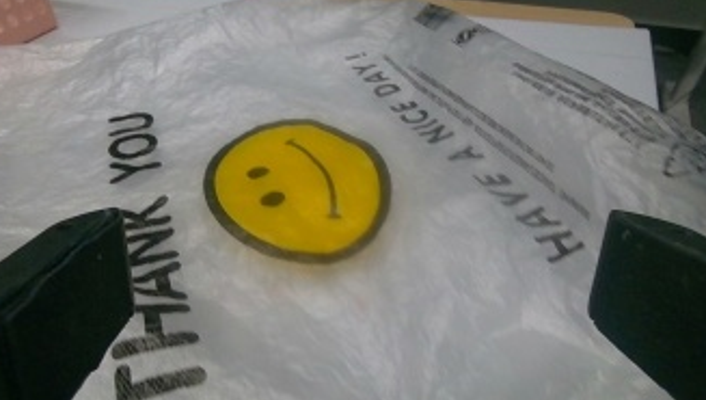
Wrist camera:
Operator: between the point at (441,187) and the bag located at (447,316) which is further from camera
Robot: The farther one is the point at (441,187).
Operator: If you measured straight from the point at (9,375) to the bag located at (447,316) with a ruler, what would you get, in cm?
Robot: I'd say 15.0 centimetres.
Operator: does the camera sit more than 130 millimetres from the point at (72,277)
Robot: no
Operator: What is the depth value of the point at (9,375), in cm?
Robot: 5.3 centimetres, roughly.
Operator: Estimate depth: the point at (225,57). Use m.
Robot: 0.350 metres.
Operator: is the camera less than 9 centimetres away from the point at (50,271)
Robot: yes
